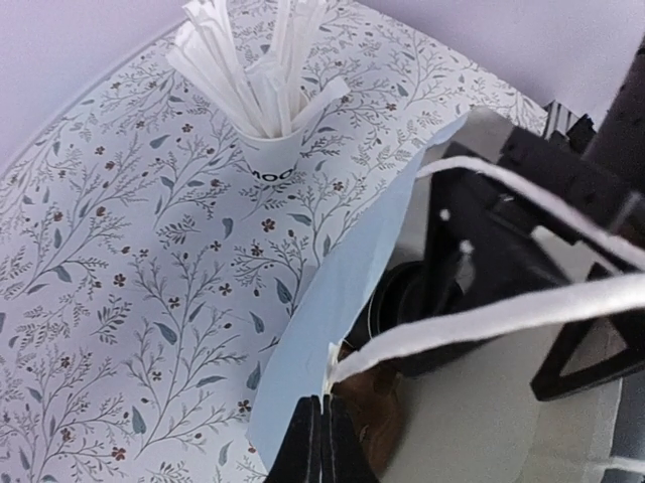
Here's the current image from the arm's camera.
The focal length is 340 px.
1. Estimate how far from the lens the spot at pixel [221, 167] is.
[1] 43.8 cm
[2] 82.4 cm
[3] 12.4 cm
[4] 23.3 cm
1
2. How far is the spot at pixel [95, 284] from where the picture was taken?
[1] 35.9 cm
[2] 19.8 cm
1
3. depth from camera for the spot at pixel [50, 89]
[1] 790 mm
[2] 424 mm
2
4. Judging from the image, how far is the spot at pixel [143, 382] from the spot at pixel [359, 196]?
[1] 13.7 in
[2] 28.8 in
1
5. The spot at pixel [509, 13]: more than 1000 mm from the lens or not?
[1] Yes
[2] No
2
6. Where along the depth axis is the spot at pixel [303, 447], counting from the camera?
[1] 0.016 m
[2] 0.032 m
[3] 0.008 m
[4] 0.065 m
4
